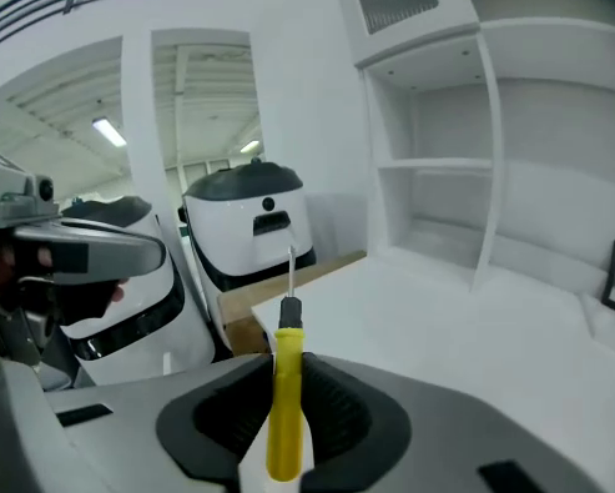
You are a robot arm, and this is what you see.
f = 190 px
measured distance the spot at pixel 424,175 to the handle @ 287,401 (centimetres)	72.0
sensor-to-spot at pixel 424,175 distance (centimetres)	58.1
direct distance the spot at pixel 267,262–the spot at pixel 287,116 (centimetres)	96.8
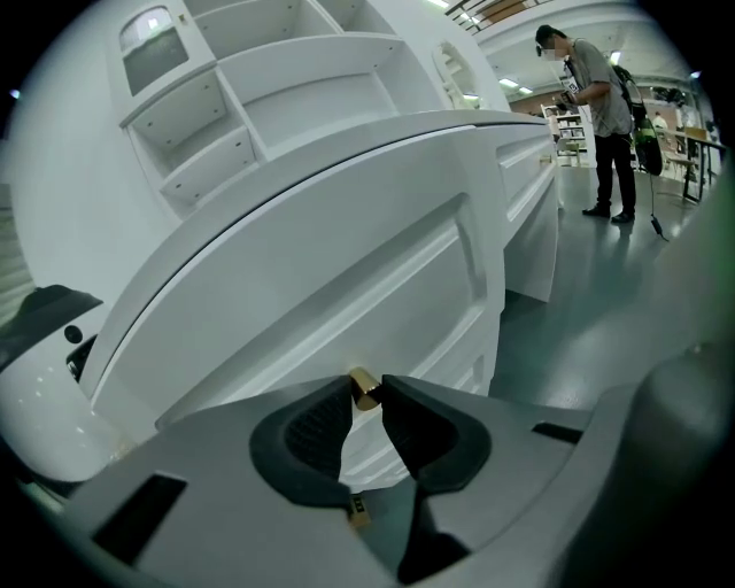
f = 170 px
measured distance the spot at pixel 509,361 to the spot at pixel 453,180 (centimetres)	79.2
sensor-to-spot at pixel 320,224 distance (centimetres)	9.5
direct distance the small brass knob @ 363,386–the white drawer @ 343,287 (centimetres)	6.8
